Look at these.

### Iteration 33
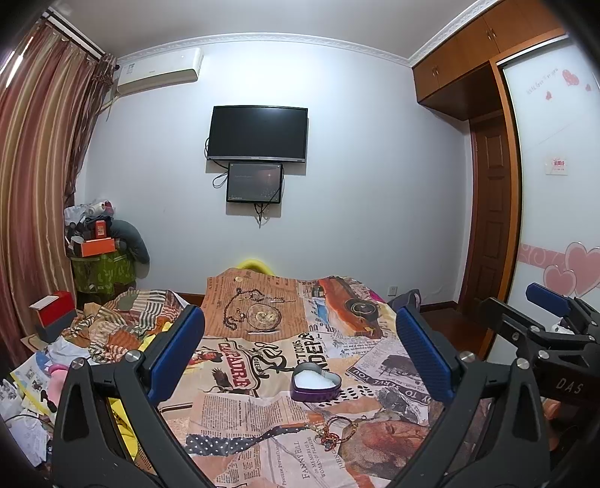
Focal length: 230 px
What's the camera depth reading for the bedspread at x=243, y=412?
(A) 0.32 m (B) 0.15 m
(A) 0.32 m

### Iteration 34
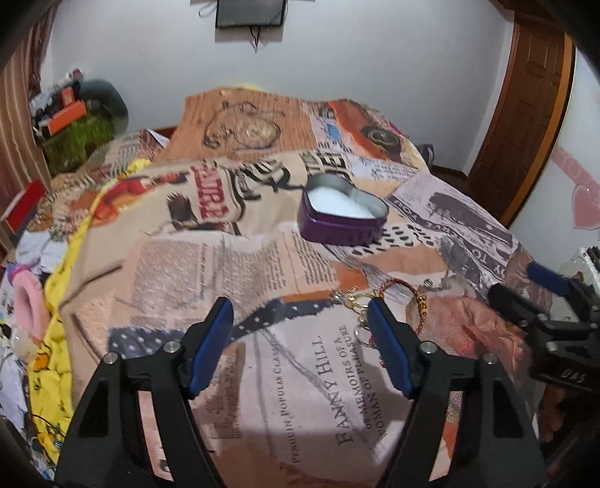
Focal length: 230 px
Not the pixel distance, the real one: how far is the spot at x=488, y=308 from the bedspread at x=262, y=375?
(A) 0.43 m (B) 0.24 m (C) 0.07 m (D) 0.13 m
(B) 0.24 m
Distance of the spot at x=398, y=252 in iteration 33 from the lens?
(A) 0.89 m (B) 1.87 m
(B) 1.87 m
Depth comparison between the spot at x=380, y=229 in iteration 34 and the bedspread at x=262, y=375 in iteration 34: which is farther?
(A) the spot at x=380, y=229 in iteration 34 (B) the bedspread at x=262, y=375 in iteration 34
(A) the spot at x=380, y=229 in iteration 34
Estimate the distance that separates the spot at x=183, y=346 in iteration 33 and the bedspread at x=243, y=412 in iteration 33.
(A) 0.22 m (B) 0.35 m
(B) 0.35 m
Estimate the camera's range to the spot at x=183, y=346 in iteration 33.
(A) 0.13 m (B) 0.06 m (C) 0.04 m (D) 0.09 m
(D) 0.09 m
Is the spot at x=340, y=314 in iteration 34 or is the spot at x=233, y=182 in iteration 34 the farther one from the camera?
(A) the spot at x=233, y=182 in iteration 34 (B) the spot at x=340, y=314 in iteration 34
(A) the spot at x=233, y=182 in iteration 34
